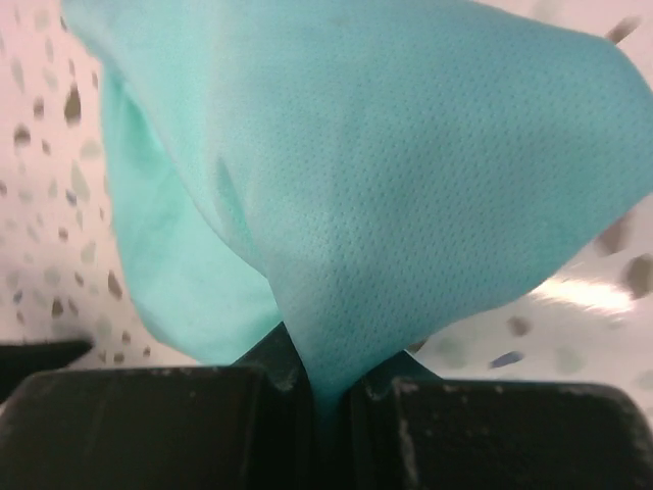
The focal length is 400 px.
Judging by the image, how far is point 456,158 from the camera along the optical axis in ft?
0.30

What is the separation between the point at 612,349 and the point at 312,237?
17.5 centimetres

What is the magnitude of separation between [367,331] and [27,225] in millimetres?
329

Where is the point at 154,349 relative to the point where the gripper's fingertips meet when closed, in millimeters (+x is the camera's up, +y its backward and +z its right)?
(-54, -142, -130)

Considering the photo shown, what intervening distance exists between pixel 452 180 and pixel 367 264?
0.091 feet

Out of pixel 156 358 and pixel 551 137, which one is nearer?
pixel 551 137

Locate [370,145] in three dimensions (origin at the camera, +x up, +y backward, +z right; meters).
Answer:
(0.025, -0.096, 0.009)

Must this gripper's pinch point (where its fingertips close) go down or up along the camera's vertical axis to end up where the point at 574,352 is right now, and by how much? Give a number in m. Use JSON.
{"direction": "down", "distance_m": 0.032}

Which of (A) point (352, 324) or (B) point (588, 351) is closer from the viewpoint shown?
(A) point (352, 324)

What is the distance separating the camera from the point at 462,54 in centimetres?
9.5

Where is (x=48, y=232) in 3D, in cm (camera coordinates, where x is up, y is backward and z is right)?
(1.4, -29.9, -21.6)

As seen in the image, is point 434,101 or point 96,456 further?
point 434,101

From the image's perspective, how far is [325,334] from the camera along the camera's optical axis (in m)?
0.09

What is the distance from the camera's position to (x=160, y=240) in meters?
0.21

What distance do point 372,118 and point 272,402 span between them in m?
0.07

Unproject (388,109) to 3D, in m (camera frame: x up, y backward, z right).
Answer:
(0.034, -0.097, 0.013)

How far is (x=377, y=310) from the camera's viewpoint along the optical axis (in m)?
0.09

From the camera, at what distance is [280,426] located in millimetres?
49

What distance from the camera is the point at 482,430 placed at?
3.1cm

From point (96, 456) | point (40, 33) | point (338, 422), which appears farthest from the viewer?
point (40, 33)

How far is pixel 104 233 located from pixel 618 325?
0.31 m

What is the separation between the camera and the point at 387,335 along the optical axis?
8.8 centimetres

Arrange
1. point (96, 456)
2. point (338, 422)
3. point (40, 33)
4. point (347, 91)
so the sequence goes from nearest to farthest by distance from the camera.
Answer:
point (96, 456), point (338, 422), point (347, 91), point (40, 33)

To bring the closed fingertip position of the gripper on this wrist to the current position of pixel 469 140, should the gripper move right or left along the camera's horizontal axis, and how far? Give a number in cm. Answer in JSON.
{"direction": "right", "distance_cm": 3.2}

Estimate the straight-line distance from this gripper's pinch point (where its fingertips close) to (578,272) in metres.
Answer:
0.12

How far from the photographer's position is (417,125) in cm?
9.4

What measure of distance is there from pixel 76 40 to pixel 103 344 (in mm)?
214
